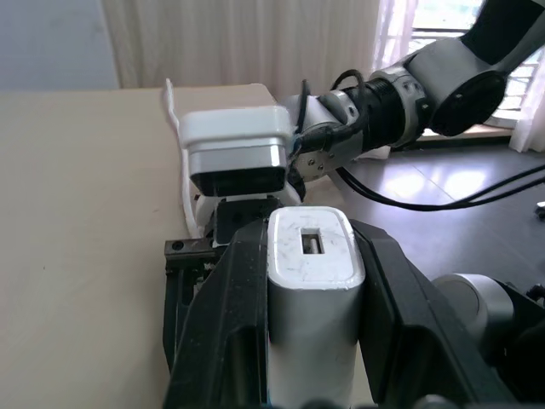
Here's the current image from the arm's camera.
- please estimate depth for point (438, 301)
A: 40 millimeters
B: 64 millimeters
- B
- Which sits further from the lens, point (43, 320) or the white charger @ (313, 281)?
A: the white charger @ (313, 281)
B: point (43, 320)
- B
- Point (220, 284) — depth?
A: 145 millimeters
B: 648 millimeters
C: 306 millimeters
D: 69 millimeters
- D
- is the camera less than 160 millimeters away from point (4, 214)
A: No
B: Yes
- A
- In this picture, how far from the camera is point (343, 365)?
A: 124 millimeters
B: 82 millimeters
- B
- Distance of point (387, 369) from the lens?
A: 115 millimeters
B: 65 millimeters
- B
